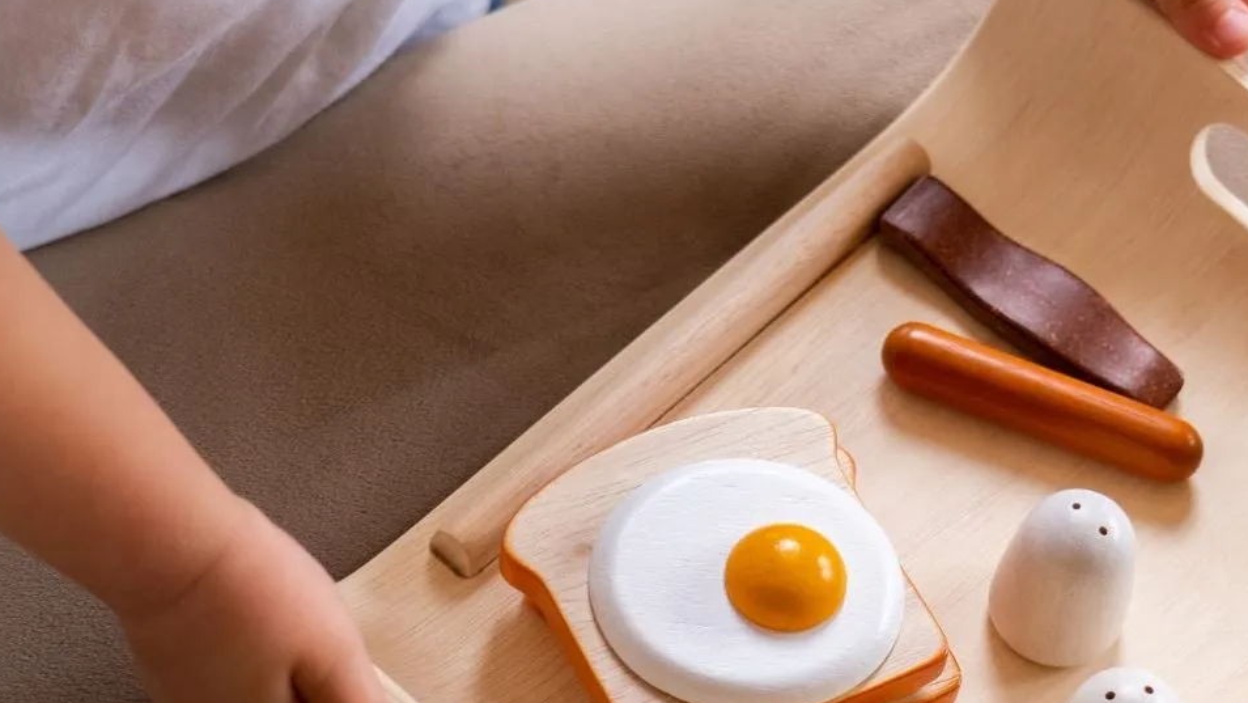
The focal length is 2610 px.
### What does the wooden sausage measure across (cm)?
1.9

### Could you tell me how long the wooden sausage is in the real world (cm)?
9.5

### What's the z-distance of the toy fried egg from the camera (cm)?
66.9

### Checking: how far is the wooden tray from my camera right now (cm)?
73.6

